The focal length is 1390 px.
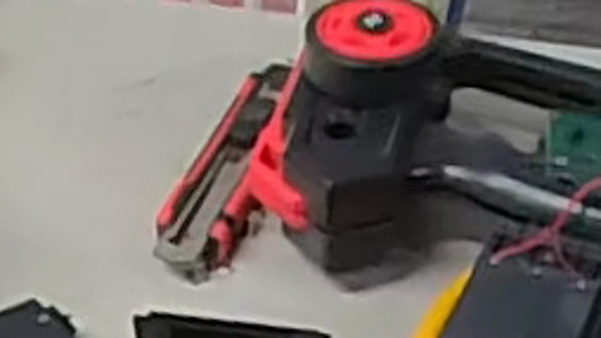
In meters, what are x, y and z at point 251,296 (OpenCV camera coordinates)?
(-0.020, 0.053, 0.574)

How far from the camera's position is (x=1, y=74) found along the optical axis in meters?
0.71

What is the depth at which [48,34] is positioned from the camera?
736mm

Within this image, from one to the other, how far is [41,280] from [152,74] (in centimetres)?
15.8

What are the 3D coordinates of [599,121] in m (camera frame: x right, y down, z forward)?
(0.127, -0.020, 0.601)

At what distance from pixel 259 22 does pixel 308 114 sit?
0.18m

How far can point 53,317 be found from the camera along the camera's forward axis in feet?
1.75

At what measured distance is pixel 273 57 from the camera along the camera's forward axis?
715mm

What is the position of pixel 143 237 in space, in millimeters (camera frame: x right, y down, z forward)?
(-67, 29, 590)

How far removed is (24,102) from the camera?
687mm

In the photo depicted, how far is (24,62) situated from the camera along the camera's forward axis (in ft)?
2.34

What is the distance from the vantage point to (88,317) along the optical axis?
22.06 inches

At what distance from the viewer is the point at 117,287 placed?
579mm

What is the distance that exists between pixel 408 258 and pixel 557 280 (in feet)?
0.31

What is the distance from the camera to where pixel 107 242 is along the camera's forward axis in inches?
23.45

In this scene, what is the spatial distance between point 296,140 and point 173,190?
0.08 metres
